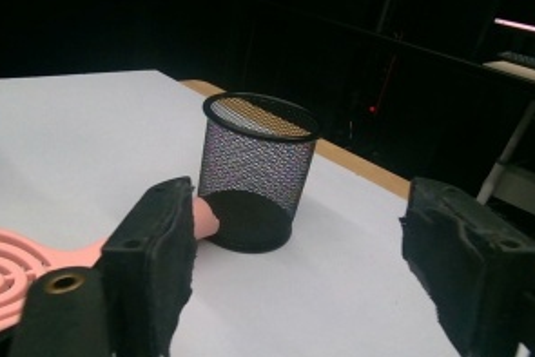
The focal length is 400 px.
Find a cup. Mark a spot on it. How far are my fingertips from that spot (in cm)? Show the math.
Where the fingertips would meet: at (296, 202), depth ≈ 11.2 cm
Cup: at (276, 158), depth ≈ 26.5 cm
Forward = object depth - fingertip depth = 26.5 - 11.2 = 15.3 cm
Right of the fingertips ≈ -0.2 cm
Down from the fingertips ≈ -2.0 cm
Straight-line distance = √(forward² + right² + down²) = √(15.3² + (-0.2)² + (-2.0)²) = 15.4 cm
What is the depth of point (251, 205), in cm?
28.3
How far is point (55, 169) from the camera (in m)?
0.348
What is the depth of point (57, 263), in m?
0.217
